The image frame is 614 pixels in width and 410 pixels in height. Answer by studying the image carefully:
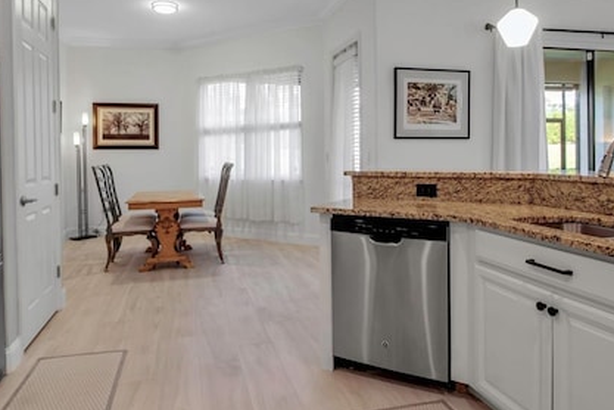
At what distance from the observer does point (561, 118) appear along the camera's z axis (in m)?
4.55

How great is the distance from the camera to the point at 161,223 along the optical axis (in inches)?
179

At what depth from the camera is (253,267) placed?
15.3 ft

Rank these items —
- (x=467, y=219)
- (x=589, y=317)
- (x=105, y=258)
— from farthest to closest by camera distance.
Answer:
(x=105, y=258) > (x=467, y=219) > (x=589, y=317)

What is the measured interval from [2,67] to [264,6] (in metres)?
3.23

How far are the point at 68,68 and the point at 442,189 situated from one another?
5.63 m

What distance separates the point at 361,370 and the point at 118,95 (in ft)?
17.7

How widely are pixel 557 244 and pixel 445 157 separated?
2.63m

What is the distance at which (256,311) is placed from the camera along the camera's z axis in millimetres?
3390

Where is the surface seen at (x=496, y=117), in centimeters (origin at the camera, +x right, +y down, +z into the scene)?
(178, -83, 420)

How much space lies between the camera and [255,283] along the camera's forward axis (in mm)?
4095

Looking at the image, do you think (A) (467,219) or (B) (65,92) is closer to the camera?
(A) (467,219)

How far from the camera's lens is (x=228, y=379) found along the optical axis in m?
2.39

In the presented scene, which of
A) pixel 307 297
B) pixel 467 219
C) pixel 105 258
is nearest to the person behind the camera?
pixel 467 219

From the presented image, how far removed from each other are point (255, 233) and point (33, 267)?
358cm

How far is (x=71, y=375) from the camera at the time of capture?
2.39 m

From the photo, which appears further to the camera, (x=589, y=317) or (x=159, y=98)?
(x=159, y=98)

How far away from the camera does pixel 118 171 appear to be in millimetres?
6327

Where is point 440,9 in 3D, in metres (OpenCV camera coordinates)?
(1.23, -1.81, 4.01)

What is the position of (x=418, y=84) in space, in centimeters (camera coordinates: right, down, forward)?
(101, -110, 400)

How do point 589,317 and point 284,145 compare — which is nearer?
point 589,317

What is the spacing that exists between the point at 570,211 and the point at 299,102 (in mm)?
3851

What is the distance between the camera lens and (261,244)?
5848 millimetres
